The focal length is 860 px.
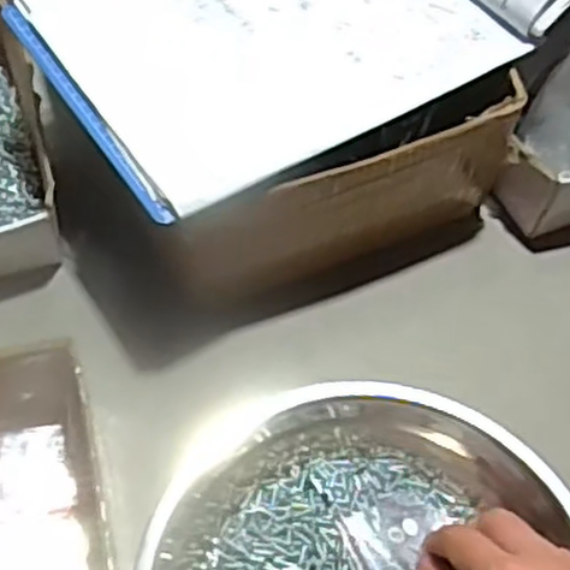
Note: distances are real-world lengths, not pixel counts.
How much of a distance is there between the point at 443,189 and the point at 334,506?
233 millimetres

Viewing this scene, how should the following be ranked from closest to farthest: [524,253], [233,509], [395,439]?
[233,509] → [395,439] → [524,253]

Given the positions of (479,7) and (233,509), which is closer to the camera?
(233,509)

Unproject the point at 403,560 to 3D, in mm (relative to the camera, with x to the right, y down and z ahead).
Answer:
(68, 160, 500)

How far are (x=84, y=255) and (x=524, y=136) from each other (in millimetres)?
345

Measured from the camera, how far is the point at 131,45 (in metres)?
0.570

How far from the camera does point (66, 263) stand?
623 millimetres

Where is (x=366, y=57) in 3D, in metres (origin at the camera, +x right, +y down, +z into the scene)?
(0.053, -0.150, 0.575)

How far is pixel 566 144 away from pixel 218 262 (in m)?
0.289

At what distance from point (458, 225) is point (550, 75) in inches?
5.16

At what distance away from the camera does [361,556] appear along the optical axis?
1.637 ft

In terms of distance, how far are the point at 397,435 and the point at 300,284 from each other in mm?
125

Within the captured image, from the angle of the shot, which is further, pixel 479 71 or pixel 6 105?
pixel 6 105

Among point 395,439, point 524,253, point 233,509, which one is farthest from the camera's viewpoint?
point 524,253

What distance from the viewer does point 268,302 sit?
0.612 meters

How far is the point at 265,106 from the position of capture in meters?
0.546

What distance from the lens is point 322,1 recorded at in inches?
23.70

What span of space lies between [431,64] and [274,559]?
0.328 m

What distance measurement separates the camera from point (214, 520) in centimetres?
50.3

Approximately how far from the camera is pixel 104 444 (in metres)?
0.555

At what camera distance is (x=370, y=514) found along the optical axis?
20.24 inches

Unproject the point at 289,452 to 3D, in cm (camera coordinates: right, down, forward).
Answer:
(0.2, 10.4, 53.2)

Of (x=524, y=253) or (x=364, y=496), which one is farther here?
(x=524, y=253)
